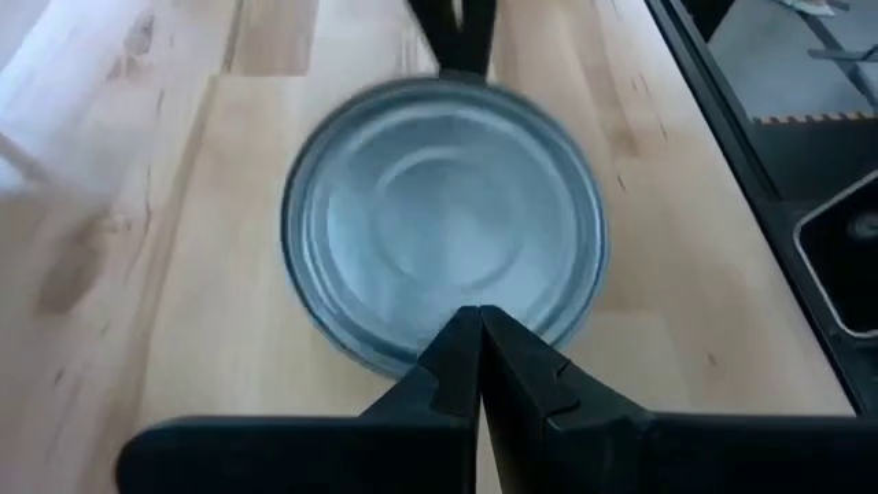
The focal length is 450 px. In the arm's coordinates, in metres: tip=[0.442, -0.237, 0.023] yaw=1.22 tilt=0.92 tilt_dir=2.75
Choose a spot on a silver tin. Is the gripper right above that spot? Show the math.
Silver tin: at (443, 214)
Going straight down, the gripper lands at: (469, 369)
Error right in the picture ≈ -0.010 m
Error up in the picture ≈ 0.029 m
Picture right, in the arm's axes = (cos(yaw), sin(yaw)) = (cos(1.22), sin(1.22)) = (0.344, 0.939)
Picture up, in the arm's axes = (-sin(yaw), cos(yaw)) = (-0.939, 0.344)
Move = error right × picture right + error up × picture up = -0.010 × (0.344, 0.939) + 0.029 × (-0.939, 0.344) = (-0.031, 0.001) m
Goal = tip + move = (0.442, -0.237) + (-0.031, 0.001) = (0.411, -0.236) m
Distance to move = √((-0.031)² + 0.001²) = 0.031 m
Lined up (within 0.02 m)? 0.031 ≥ 0.02, so no
